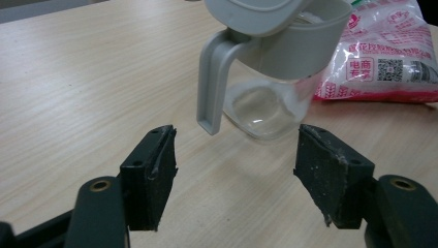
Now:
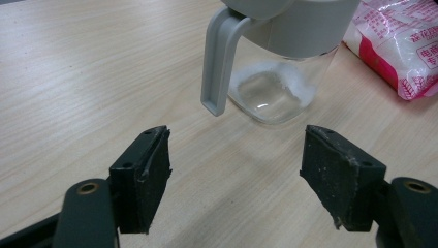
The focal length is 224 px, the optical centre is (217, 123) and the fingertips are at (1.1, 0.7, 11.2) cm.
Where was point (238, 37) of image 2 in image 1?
[231, 61]
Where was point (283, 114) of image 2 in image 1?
[277, 129]
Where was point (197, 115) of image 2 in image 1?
[194, 132]
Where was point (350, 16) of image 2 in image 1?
[336, 40]
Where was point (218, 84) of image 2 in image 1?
[213, 103]
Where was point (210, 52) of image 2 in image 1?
[204, 74]
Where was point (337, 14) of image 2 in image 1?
[323, 40]
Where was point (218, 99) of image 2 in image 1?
[213, 118]
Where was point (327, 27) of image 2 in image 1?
[314, 52]
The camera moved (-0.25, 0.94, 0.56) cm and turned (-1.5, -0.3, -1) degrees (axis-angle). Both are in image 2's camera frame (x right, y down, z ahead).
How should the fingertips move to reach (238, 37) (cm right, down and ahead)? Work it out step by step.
Match in image 1: (231, 61)
Lens distortion: small
Without the rotation = (231, 61) rotated by (1.5, 0.3, 1) degrees = (233, 55)
Parallax in y = 55 − 37 = 18 px
Pixels from centre = 55 − 123 = -68 px
Depth = (focal length × move down − pixels from centre × move ahead) ÷ parallax = (224 × 0.94 − (-68) × 0.56) ÷ 18 = (210.56 − (-38.08)) ÷ 18 = 248.64 ÷ 18 = 13.8 cm
Right of the camera = (x − centre x) × depth ÷ focal length = (238 − 217) × 13.8 ÷ 224 = 1.3 cm
Down from the camera = (y − centre y) × depth ÷ focal length = (37 − 123) × 13.8 ÷ 224 = -5.3 cm
Offset = (right, down, depth) − fingertips = (1.3, -5.3, 13.8) − (1.1, 0.7, 11.2) = (0.2, -6.0, 2.6) cm
Between the fingers? no
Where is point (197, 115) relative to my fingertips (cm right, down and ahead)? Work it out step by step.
Match in image 1: (194, 132)
Lens distortion: small
Without the rotation = (194, 132) rotated by (1.5, 0.3, 1) degrees = (195, 126)
Parallax in y = 126 − 115 = 11 px
Pixels from centre = 126 − 123 = 3 px
Depth = (focal length × move down − pixels from centre × move ahead) ÷ parallax = (224 × 0.94 − 3 × 0.56) ÷ 11 = (210.56 − 1.68) ÷ 11 = 208.88 ÷ 11 = 19.0 cm
Right of the camera = (x − centre x) × depth ÷ focal length = (197 − 217) × 19.0 ÷ 224 = -1.7 cm
Down from the camera = (y − centre y) × depth ÷ focal length = (115 − 123) × 19.0 ÷ 224 = -0.7 cm
Offset = (right, down, depth) − fingertips = (-1.7, -0.7, 19.0) − (1.1, 0.7, 11.2) = (-2.8, -1.4, 7.8) cm
Between the fingers? no
